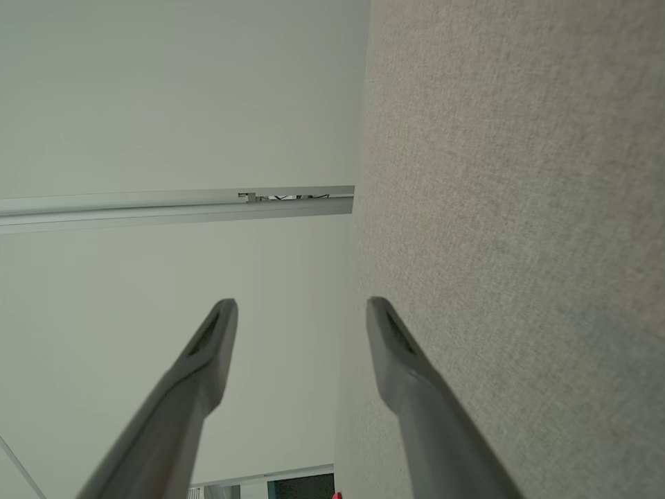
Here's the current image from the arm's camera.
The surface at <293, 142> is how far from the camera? 687 millimeters.
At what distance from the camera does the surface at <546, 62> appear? 146 millimeters from the camera.
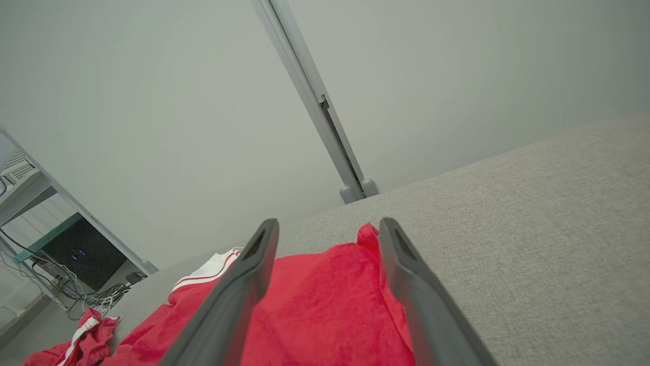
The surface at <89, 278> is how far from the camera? 1600 millimeters.
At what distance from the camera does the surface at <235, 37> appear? 595 millimeters from the camera.
